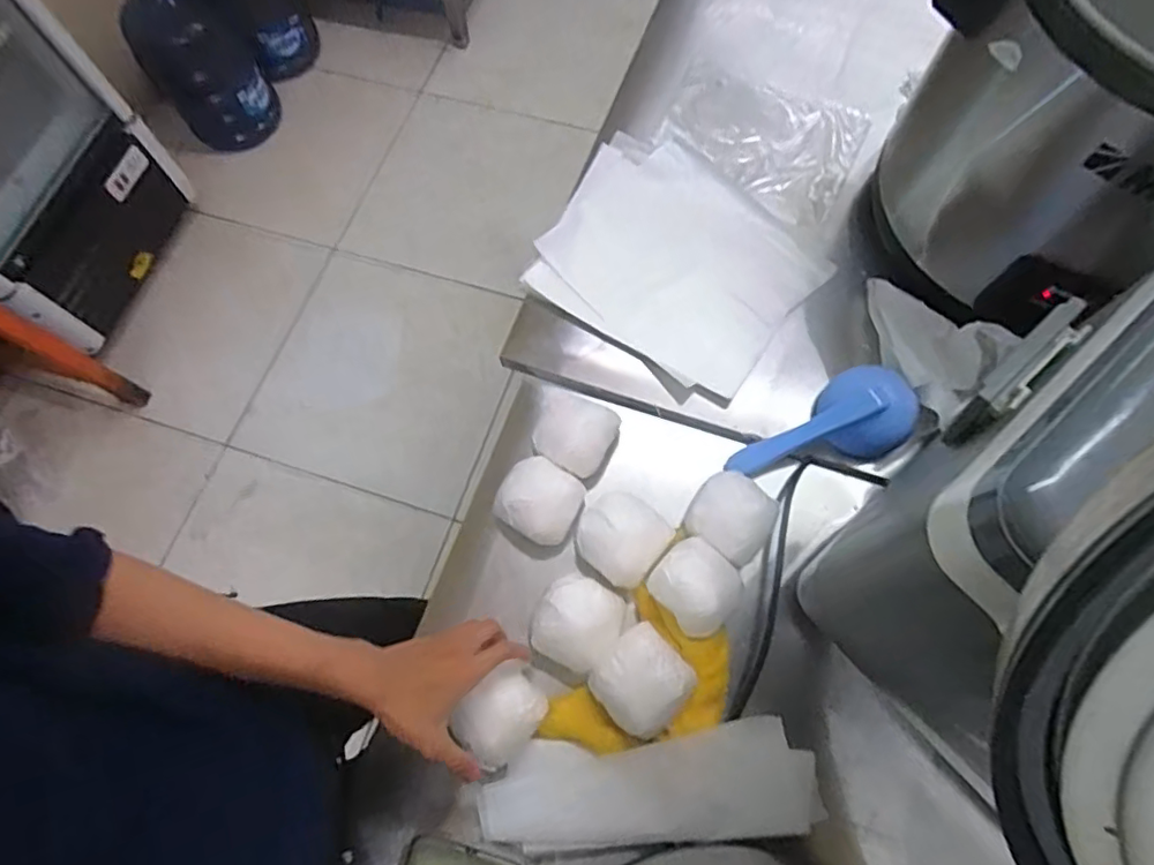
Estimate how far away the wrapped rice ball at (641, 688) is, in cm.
58.2
